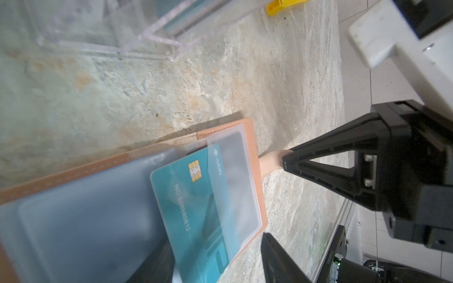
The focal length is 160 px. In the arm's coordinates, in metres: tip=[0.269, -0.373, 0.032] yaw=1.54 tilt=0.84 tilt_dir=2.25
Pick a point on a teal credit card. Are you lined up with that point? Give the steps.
Teal credit card: pixel (189, 183)
Spot straight below the gripper: (203, 232)
Error right in the picture ~ -0.012 m
Error up in the picture ~ 0.031 m
Picture right, in the arm's axes = (cos(yaw), sin(yaw)) = (cos(1.54), sin(1.54)) = (0.031, 1.000)
Picture up, in the arm's axes = (-sin(yaw), cos(yaw)) = (-1.000, 0.031)
Move = error right * picture right + error up * picture up = -0.012 * (0.031, 1.000) + 0.031 * (-1.000, 0.031) = (-0.031, -0.011) m
New position = tip + move = (0.269, -0.373) + (-0.031, -0.011) = (0.238, -0.384) m
Distance to move = sqrt((-0.031)**2 + (-0.011)**2) = 0.033 m
Lined up (within 0.02 m)? 0.033 >= 0.02, so no
